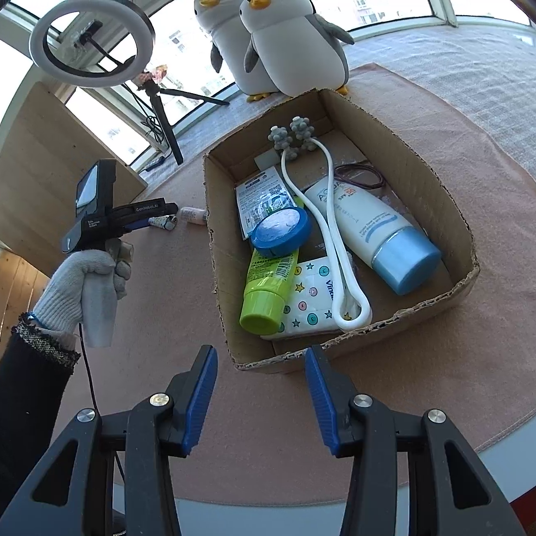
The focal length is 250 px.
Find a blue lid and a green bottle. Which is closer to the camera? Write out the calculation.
Blue lid: at (406, 259), depth ≈ 13.8 cm
Green bottle: at (269, 283), depth ≈ 17.1 cm
Compare the depths: 13.8 < 17.1
Closer: blue lid
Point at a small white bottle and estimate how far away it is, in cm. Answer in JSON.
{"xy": [379, 235], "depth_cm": 15.7}
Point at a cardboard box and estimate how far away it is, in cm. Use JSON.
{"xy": [353, 136], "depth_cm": 23.2}
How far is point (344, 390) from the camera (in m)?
0.08
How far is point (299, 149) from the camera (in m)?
0.27
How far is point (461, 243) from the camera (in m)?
0.12
